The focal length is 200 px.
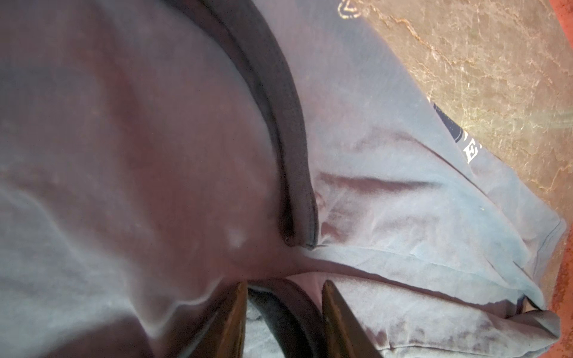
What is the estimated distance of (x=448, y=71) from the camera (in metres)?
0.182

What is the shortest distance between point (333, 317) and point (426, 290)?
170mm

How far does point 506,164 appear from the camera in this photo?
0.240 meters

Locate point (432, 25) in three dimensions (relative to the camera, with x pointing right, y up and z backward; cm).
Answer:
(12.3, 11.8, -16.7)

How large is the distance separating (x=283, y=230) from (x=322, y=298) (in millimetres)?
45

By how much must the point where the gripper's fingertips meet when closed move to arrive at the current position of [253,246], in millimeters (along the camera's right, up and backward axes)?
(-18, 12, -26)

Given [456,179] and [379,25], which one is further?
[456,179]

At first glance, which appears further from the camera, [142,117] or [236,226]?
[236,226]

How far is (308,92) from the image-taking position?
12.1 centimetres

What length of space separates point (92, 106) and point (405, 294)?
0.785 ft

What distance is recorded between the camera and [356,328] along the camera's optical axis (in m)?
0.066

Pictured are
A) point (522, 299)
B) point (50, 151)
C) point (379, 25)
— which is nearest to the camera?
point (50, 151)

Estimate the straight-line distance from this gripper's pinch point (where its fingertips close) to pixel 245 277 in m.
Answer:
0.034

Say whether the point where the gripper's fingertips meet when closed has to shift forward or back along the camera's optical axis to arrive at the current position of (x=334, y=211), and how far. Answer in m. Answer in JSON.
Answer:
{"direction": "forward", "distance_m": 0.037}

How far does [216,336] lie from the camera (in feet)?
0.209

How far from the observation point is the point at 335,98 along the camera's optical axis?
12.7 cm

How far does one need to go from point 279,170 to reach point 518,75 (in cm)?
32.2

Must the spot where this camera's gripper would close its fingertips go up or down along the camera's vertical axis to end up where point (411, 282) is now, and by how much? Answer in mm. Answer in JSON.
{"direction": "down", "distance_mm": 36}

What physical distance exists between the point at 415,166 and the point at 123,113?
0.607ft

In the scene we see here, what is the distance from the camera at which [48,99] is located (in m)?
0.078

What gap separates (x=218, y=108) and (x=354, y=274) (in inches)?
5.57

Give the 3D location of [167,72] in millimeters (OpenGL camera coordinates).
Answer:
(-54, 46, -93)

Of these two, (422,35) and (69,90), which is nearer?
(69,90)

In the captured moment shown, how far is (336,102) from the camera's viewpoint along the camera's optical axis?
12.8 centimetres

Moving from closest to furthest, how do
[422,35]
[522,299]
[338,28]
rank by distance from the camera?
[338,28]
[422,35]
[522,299]

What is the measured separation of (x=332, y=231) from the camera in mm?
130

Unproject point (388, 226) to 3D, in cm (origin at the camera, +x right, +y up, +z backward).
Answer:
(7.6, -3.4, -14.7)
